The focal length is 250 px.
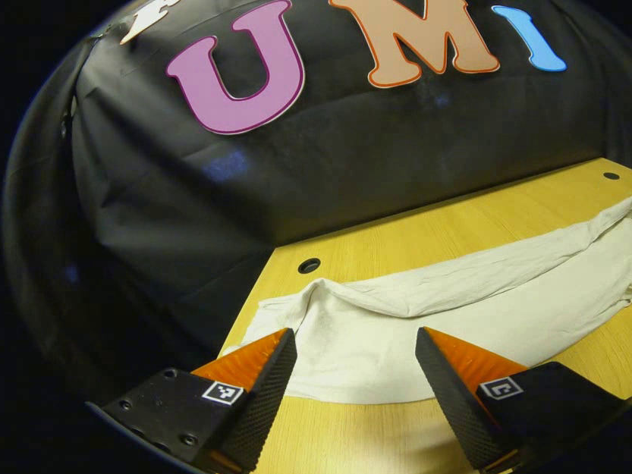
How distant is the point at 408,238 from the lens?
47.4cm

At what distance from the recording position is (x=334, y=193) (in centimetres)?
53.0

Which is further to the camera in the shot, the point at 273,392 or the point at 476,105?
the point at 476,105

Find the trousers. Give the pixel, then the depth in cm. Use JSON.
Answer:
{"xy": [478, 293], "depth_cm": 25.7}

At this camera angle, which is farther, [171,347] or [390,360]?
[171,347]

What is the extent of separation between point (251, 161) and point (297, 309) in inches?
13.76

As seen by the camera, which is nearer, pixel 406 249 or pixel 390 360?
pixel 390 360

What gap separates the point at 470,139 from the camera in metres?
0.41

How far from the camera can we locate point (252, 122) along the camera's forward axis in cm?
42.6

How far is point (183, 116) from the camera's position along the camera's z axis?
0.41m

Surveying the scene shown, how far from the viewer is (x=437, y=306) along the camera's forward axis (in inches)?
10.60

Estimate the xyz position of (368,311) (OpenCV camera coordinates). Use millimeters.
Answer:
(71, 120, 321)

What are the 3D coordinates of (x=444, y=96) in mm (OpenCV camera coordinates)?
(241, -318, 354)

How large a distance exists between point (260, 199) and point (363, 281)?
0.31m

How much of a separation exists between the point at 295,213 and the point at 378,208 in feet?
0.64

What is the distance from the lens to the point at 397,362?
0.736 ft

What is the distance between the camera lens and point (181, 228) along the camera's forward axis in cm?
56.7

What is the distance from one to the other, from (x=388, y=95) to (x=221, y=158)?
1.230 feet
